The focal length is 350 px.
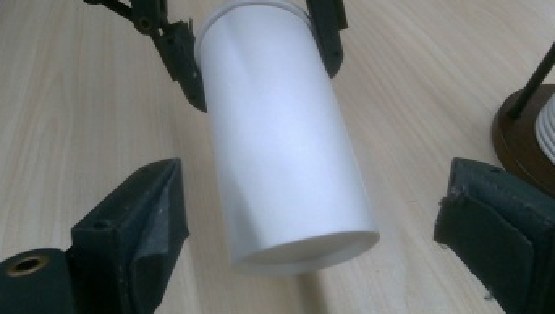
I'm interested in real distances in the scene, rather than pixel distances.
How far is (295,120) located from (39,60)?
26.9 cm

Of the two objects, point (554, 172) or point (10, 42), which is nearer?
point (554, 172)

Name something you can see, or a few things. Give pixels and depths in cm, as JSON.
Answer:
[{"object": "cup", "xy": [283, 146], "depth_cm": 10.9}]

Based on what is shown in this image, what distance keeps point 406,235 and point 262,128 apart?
0.383 ft

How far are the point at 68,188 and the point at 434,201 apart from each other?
0.706 feet

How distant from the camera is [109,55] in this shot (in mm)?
283

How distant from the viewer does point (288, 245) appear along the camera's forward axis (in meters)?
0.101

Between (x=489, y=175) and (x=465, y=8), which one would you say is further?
(x=465, y=8)

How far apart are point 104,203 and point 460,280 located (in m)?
0.169

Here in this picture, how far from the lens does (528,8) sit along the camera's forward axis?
30.9cm

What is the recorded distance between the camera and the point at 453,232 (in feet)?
0.296

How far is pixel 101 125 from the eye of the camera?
24.1cm

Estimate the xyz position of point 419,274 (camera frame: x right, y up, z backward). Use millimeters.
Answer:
(71, -59, -175)

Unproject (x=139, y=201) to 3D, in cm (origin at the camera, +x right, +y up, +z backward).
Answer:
(-2.9, -0.9, -7.4)

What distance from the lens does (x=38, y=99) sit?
257 millimetres

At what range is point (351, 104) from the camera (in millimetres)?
245

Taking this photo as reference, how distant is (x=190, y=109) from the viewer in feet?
0.809

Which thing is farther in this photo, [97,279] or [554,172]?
[554,172]
